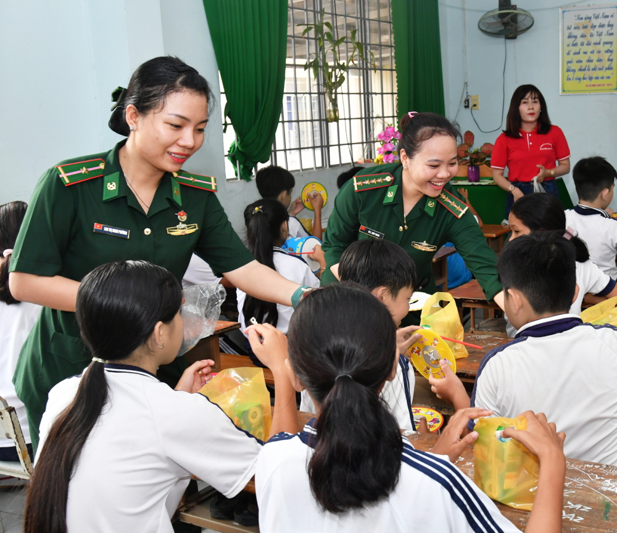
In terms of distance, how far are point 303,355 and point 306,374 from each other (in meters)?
0.03

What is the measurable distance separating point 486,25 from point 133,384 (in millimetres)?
6840

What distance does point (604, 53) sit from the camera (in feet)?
21.0

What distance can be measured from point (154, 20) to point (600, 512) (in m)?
3.86

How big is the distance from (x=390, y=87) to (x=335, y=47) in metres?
1.47

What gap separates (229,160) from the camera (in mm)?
5051

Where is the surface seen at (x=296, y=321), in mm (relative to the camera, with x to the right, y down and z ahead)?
(-20, 90, 984)

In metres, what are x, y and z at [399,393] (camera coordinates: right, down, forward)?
(0.23, 0.32, 1.52)

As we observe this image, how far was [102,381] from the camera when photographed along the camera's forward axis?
45.8 inches

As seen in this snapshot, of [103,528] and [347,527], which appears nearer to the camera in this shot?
[347,527]

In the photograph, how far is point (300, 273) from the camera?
2.98m

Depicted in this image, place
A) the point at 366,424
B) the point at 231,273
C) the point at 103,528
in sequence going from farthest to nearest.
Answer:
the point at 231,273
the point at 103,528
the point at 366,424

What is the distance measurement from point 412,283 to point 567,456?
25.9 inches

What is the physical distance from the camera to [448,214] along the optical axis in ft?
7.79

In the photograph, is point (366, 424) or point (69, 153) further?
point (69, 153)

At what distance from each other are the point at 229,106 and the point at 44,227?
3.48 m

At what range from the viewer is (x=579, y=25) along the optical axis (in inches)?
256

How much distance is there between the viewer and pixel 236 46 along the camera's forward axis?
4.66 m

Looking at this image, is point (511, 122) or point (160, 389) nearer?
point (160, 389)

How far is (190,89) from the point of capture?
5.03ft

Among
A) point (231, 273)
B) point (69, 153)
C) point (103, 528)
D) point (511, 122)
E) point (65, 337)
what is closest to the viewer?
point (103, 528)

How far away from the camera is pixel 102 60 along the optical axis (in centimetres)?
391

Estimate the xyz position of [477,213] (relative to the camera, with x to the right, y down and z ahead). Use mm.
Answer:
(1614, -508, 5801)
